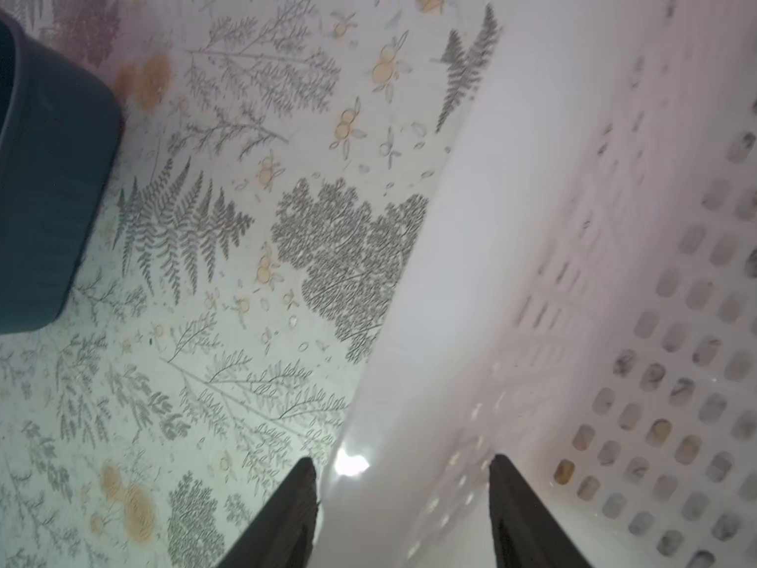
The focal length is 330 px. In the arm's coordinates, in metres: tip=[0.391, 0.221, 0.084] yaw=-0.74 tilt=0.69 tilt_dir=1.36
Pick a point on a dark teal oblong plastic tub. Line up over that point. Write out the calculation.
Dark teal oblong plastic tub: at (27, 118)
Spot straight below the gripper: (454, 419)
Error right in the image ≈ -0.277 m
Error up in the image ≈ 0.173 m
Image right, in the arm's axes = (cos(yaw), sin(yaw)) = (cos(-0.74), sin(-0.74)) = (0.738, -0.674)
Image up, in the arm's axes = (-sin(yaw), cos(yaw)) = (0.674, 0.738)
Move = error right · image right + error up · image up = -0.277 · (0.738, -0.674) + 0.173 · (0.674, 0.738) = (-0.088, 0.314) m
Target = tip + move = (0.391, 0.221) + (-0.088, 0.314) = (0.303, 0.535) m
Length of the move = √((-0.088)² + 0.314²) = 0.326 m
Already lined up (within 0.02 m)? 0.326 ≥ 0.02, so no
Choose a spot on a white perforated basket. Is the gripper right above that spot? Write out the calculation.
White perforated basket: at (632, 327)
Spot straight below the gripper: (454, 419)
Error right in the image ≈ 0.073 m
Error up in the image ≈ 0.040 m
Image right, in the arm's axes = (cos(yaw), sin(yaw)) = (cos(-0.74), sin(-0.74)) = (0.738, -0.674)
Image up, in the arm's axes = (-sin(yaw), cos(yaw)) = (0.674, 0.738)
Move = error right · image right + error up · image up = 0.073 · (0.738, -0.674) + 0.040 · (0.674, 0.738) = (0.081, -0.020) m
Target = tip + move = (0.391, 0.221) + (0.081, -0.020) = (0.472, 0.201) m
Length of the move = √(0.081² + (-0.020)²) = 0.083 m
Lined up (within 0.02 m)? 0.083 ≥ 0.02, so no
